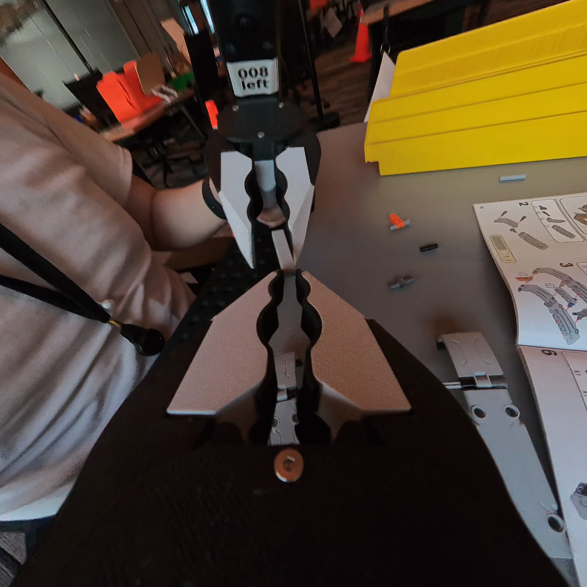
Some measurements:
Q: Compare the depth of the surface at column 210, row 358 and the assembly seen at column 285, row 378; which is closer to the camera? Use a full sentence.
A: Out of the surface at column 210, row 358 and the assembly seen at column 285, row 378, closest to the camera is the surface at column 210, row 358.
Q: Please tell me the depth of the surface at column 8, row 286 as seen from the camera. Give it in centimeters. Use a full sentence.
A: Measured from the camera, the surface at column 8, row 286 is 19.9 cm away.
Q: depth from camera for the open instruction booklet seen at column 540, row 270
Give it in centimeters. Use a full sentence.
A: From the lens, the open instruction booklet seen at column 540, row 270 is about 19.5 cm away.
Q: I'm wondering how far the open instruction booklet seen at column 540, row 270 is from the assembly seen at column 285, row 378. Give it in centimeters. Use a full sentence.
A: The straight-line distance between the assembly seen at column 285, row 378 and the open instruction booklet seen at column 540, row 270 is 21.8 cm.
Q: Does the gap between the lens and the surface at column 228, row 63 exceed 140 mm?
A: Yep.
